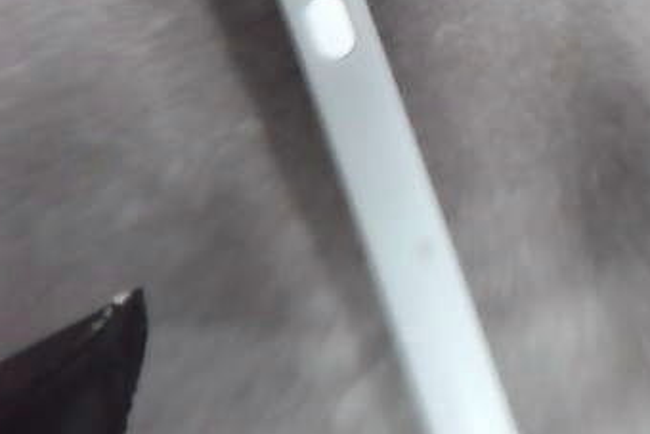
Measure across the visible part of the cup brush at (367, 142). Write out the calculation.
Physical size: about 2.0 cm
Edge pixels: (332, 154), (412, 128)
Size in pixels = sqrt((412 - 332)^2 + (154 - 128)^2) = 84 px
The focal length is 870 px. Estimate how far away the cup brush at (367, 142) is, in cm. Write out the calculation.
Depth = focal length * physical size / size in pixels = 870 * 2.0 / 84 = 20.7 cm
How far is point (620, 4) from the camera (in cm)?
23.0
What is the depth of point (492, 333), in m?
0.21
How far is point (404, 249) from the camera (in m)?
0.20
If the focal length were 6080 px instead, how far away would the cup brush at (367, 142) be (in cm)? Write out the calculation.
Depth = focal length * physical size / size in pixels = 6080 * 2.0 / 84 = 144.8 cm
